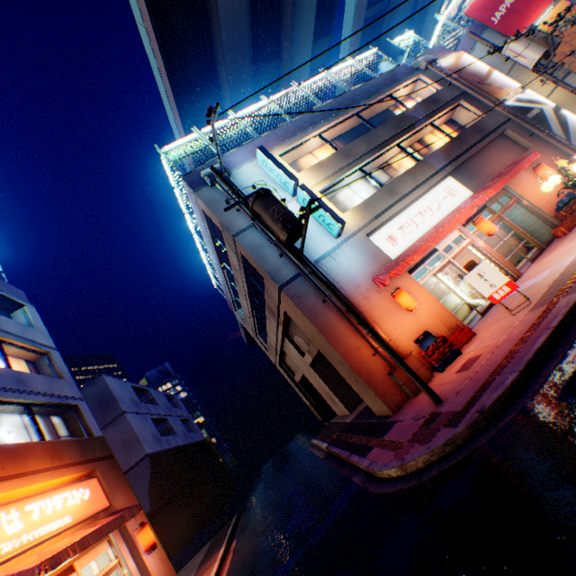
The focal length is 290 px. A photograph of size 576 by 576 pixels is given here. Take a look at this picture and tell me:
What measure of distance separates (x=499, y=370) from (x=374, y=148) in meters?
12.1

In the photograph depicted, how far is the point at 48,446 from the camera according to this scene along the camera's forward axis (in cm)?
942

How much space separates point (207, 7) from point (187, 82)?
492cm

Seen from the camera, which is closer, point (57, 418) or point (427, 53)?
point (57, 418)

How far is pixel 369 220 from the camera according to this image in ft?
41.1

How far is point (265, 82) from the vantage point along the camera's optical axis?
2727 centimetres

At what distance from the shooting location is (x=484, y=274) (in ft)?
28.9

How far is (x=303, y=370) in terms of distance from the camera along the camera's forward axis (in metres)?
18.2

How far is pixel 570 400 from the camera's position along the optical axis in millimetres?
4141

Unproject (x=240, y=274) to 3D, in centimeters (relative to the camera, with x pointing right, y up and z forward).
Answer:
(-246, 68, 1502)

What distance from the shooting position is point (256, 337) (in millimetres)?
24688

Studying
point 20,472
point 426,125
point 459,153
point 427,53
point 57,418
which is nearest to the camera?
point 20,472

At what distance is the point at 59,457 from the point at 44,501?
169 centimetres

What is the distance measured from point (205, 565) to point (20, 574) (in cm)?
786

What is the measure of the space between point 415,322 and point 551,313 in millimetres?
4363

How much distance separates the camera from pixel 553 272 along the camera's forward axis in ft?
29.4

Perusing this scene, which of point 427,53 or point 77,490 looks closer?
point 77,490

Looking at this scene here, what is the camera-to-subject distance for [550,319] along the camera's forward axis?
20.6ft

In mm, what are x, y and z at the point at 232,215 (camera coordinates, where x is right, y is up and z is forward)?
(-2357, 3086, 12266)

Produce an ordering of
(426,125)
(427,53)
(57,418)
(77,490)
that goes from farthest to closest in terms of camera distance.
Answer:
(427,53), (426,125), (57,418), (77,490)

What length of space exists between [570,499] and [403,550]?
2373mm

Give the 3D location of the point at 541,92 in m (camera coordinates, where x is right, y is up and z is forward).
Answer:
(16.45, 12.71, 18.70)
